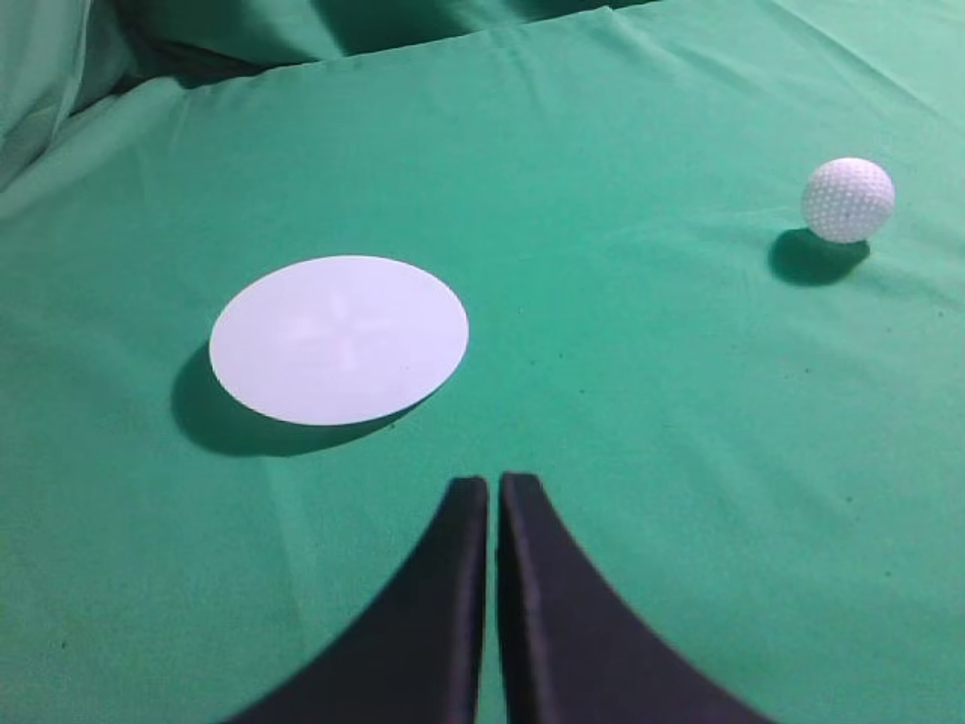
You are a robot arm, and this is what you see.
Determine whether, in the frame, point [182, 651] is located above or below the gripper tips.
In the frame, point [182, 651] is below the gripper tips.
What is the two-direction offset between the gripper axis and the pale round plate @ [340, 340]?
The in-plane displacement from the gripper axis to the pale round plate @ [340, 340] amounts to 7.1 centimetres to the left and 5.5 centimetres down.
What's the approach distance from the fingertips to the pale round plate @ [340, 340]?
I'd say 22.6 centimetres.
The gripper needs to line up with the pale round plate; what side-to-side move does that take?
7.1 centimetres to the left to line up with the pale round plate.
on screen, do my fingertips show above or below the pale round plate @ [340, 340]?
The fingertips appear below the pale round plate @ [340, 340] in the camera image.
